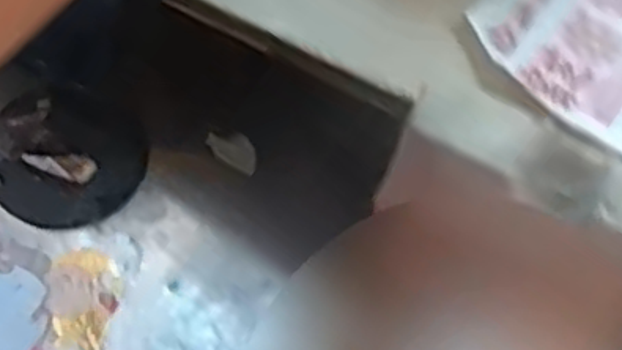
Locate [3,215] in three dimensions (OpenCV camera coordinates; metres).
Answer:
(-0.165, 0.022, 0.506)

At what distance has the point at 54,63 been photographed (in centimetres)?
54.6

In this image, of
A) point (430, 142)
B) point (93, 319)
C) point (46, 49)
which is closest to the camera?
point (430, 142)

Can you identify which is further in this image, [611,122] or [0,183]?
[0,183]

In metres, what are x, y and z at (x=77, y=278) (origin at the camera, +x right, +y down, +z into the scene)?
(-0.123, 0.054, 0.499)

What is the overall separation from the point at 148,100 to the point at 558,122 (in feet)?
0.82

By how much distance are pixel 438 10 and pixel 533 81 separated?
0.212ft

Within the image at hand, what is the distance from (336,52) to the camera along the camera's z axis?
1.429 feet

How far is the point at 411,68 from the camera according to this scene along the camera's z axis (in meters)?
0.43

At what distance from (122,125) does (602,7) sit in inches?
10.51

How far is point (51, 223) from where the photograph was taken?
1.672 feet

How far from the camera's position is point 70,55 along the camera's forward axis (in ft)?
1.80

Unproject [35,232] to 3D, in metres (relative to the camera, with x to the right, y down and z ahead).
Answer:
(-0.148, 0.031, 0.505)

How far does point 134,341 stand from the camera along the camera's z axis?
487 mm

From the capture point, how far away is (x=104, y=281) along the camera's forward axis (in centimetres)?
50.2

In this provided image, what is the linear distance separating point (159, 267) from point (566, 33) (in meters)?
0.24

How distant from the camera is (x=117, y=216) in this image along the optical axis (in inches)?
20.49

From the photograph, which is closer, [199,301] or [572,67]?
[572,67]

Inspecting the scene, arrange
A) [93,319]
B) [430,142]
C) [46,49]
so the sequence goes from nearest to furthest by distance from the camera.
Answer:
[430,142], [93,319], [46,49]

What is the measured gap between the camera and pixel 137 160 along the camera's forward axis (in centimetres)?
53.8

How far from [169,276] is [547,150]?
0.22 metres

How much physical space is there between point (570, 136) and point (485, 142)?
0.04 m
